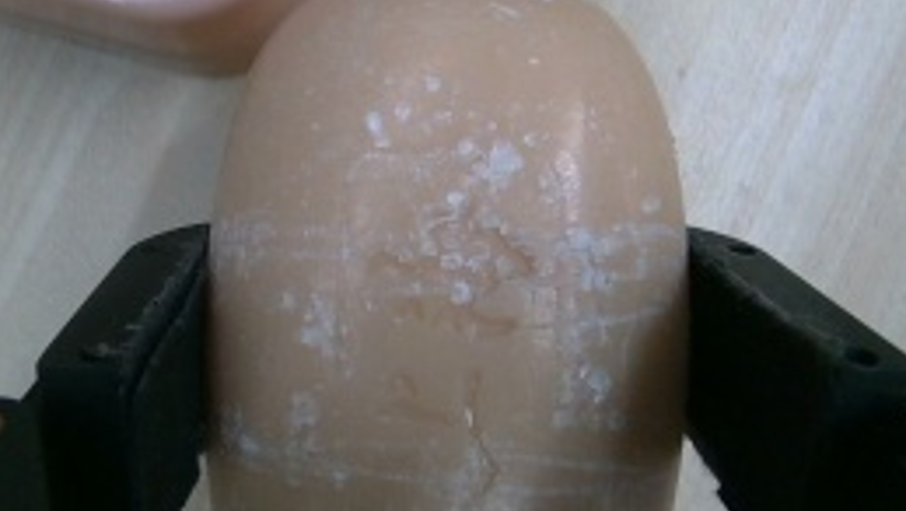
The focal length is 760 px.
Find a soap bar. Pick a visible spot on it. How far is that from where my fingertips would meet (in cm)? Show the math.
Where the fingertips would meet: pixel (435, 281), depth ≈ 11.4 cm
Soap bar: pixel (449, 222), depth ≈ 7.6 cm
Ahead = object depth - fingertip depth = 7.6 - 11.4 = -3.8 cm
Right of the fingertips ≈ -0.2 cm
Down from the fingertips ≈ -0.8 cm
Straight-line distance = √(ahead² + right² + down²) = √((-3.8)² + (-0.2)² + (-0.8)²) = 3.9 cm
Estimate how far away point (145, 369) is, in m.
0.070
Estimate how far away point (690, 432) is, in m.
0.090
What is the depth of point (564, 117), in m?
0.078
